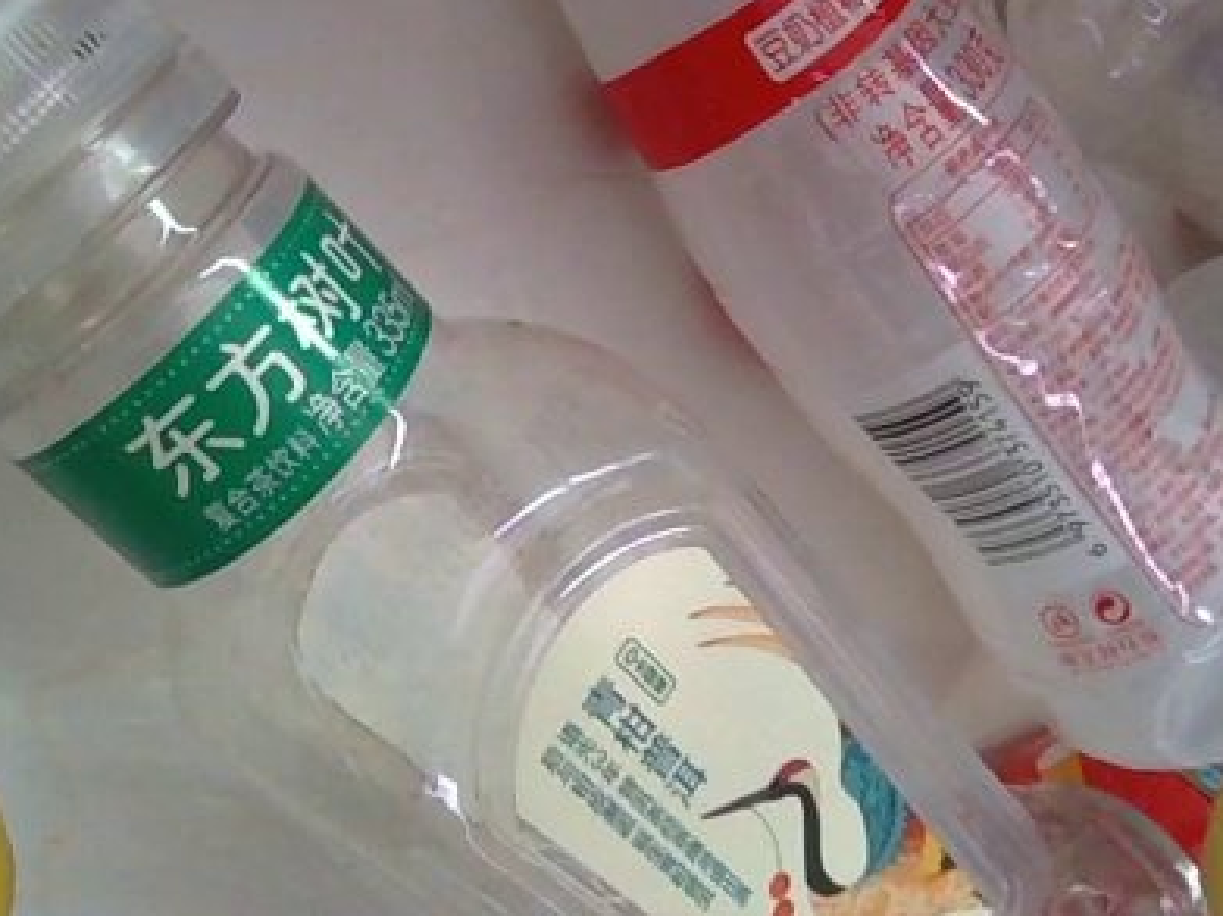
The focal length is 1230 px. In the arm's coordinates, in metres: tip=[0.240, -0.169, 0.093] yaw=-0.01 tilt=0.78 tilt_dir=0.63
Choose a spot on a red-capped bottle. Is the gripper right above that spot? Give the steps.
Red-capped bottle: pixel (930, 245)
Where the gripper would land: (447, 750)
Error right in the image ≈ 0.076 m
Error up in the image ≈ 0.049 m
Image right, in the arm's axes = (cos(yaw), sin(yaw)) = (cos(-0.01), sin(-0.01)) = (1.000, -0.010)
Image up, in the arm's axes = (-sin(yaw), cos(yaw)) = (0.010, 1.000)
Move = error right × image right + error up × image up = 0.076 × (1.000, -0.010) + 0.049 × (0.010, 1.000) = (0.076, 0.048) m
New position = tip + move = (0.240, -0.169) + (0.076, 0.048) = (0.316, -0.121) m
Distance to move = √(0.076² + 0.048²) = 0.090 m
Lined up (within 0.02 m)? 0.090 ≥ 0.02, so no
